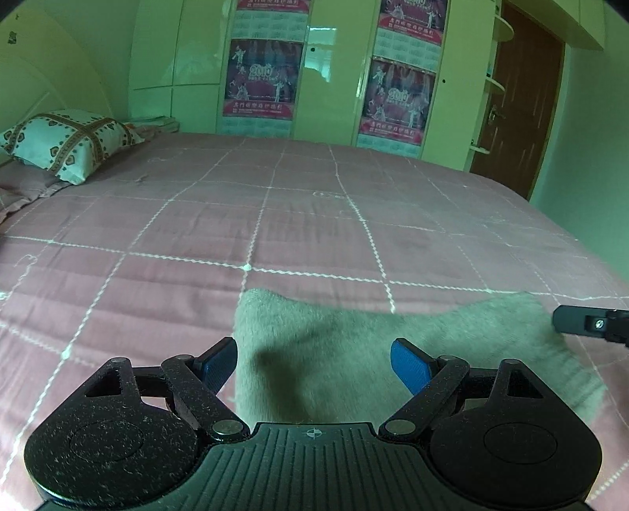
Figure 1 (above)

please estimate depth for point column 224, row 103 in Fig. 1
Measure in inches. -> 54.3
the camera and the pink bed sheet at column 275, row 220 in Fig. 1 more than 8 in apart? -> yes
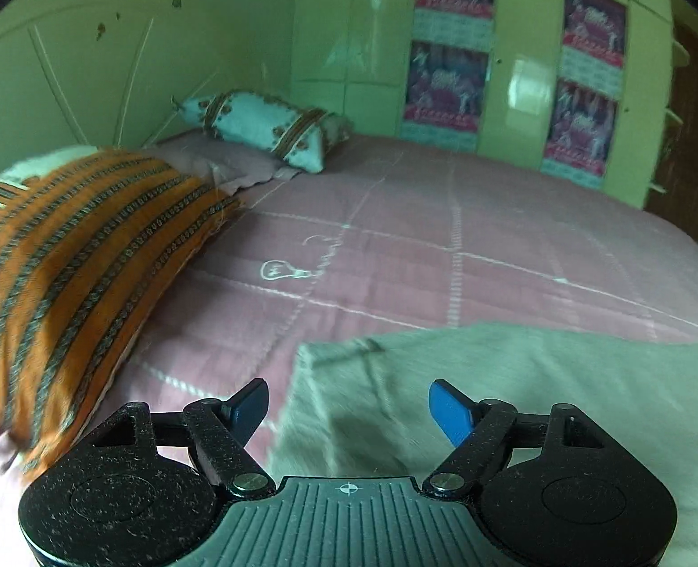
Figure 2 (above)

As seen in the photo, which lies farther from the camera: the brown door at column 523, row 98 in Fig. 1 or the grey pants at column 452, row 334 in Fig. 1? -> brown door
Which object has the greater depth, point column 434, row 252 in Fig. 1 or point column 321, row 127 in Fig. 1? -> point column 321, row 127 in Fig. 1
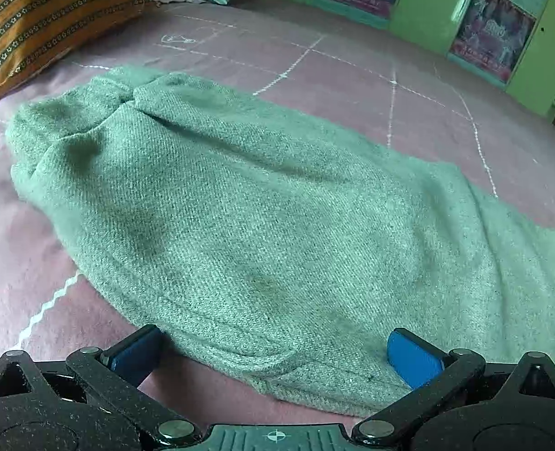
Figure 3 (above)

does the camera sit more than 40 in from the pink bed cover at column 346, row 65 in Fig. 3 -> no
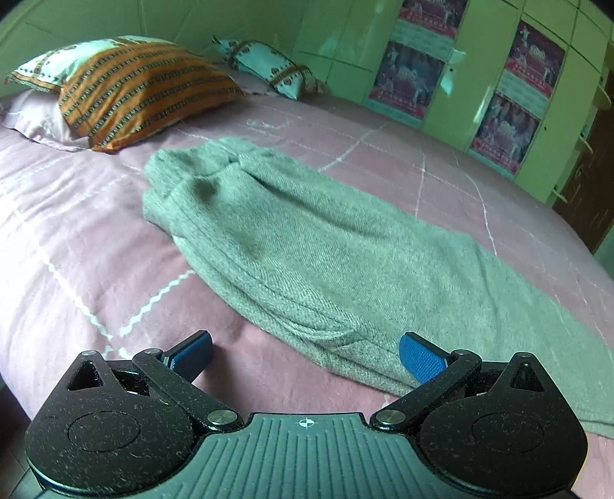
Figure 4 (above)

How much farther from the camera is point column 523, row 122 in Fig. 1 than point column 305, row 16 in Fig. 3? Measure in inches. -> 40.5
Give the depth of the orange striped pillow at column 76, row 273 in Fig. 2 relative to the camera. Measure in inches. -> 8.0
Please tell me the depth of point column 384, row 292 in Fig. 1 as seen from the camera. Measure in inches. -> 12.6
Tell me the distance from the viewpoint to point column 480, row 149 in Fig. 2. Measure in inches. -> 61.2
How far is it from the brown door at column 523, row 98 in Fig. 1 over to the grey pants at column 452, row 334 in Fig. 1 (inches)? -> 110.2
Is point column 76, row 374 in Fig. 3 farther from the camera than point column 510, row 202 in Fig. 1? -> no
